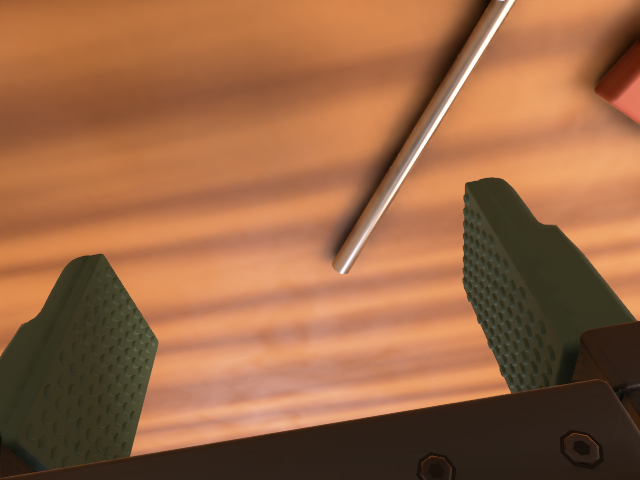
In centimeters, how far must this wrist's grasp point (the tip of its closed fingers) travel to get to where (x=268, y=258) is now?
6.1

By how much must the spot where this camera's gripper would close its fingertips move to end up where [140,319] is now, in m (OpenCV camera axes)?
(-0.045, 0.015, 0.004)

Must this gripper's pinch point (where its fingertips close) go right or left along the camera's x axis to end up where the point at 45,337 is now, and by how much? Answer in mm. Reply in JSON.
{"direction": "left", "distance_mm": 52}

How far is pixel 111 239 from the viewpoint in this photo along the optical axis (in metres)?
0.179

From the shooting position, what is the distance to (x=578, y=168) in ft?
0.571

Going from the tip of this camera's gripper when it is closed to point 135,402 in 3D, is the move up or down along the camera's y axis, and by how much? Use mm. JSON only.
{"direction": "down", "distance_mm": 35}

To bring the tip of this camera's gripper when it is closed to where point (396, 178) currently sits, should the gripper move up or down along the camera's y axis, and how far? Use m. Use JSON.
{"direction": "up", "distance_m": 0.030}

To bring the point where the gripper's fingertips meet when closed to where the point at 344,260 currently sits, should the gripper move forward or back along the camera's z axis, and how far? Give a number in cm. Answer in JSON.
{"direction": "forward", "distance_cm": 5.3}

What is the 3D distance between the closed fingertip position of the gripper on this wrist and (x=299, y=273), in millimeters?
66

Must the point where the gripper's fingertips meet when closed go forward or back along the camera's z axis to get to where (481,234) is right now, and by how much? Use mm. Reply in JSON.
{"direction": "back", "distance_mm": 23}

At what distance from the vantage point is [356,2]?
0.438 feet

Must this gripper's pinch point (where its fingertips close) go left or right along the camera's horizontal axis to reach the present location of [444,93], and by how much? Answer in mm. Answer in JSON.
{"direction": "right", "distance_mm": 46}

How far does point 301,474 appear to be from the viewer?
60mm

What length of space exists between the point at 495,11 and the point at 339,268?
103 mm

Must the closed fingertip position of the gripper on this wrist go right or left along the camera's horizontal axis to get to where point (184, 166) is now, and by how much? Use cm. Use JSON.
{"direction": "left", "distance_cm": 4.0}

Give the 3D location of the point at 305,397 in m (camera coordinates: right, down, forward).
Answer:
(-0.008, 0.086, 0.253)

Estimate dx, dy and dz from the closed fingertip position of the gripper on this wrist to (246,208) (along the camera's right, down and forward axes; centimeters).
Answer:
(-2.1, -2.0, 4.4)

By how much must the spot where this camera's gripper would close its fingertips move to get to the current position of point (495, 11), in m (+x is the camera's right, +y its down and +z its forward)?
(0.057, -0.073, 0.000)
